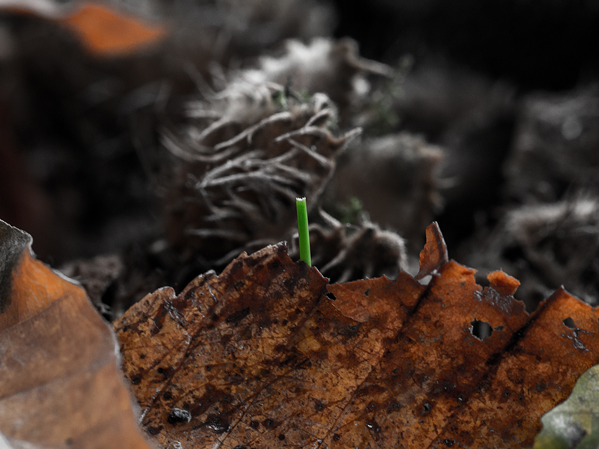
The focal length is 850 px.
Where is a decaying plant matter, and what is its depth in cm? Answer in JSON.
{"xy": [251, 171], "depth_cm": 15.9}
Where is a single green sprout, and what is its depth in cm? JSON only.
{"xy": [303, 231], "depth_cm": 13.6}
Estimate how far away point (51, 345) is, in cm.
12.4
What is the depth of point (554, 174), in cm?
22.4
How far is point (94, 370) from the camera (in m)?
0.119
